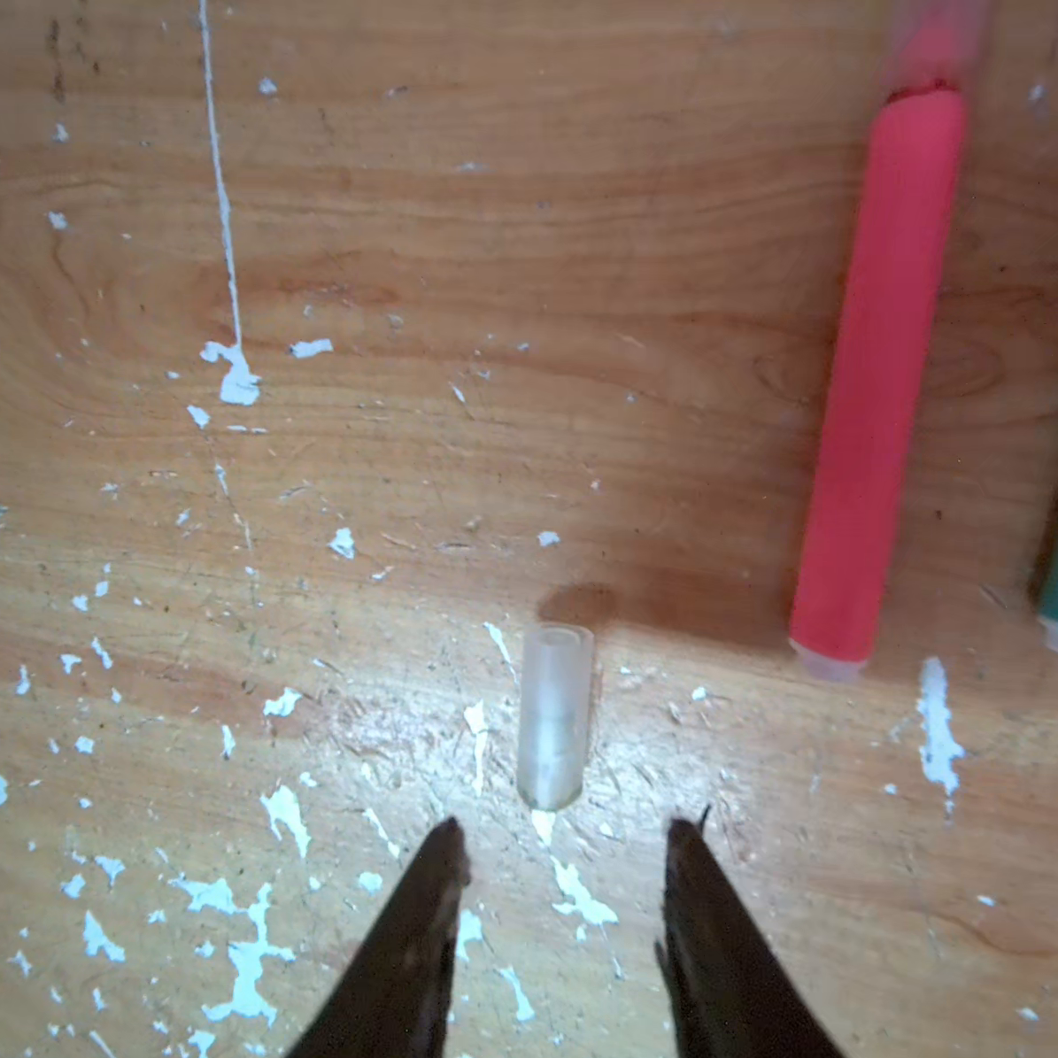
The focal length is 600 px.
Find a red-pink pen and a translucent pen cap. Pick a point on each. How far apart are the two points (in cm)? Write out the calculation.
Red-pink pen: at (881, 368), depth ≈ 10.7 cm
Translucent pen cap: at (553, 727), depth ≈ 12.8 cm
Gap across the image ≈ 9.0 cm
Depth gap = 12.8 − 10.7 = 2.1 cm
Distance = √(gap across the image² + depth gap²) = √(9.0² + 2.1²) = 9.2 cm
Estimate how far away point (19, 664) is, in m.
0.167
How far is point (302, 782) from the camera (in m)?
0.157
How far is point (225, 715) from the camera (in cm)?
15.7
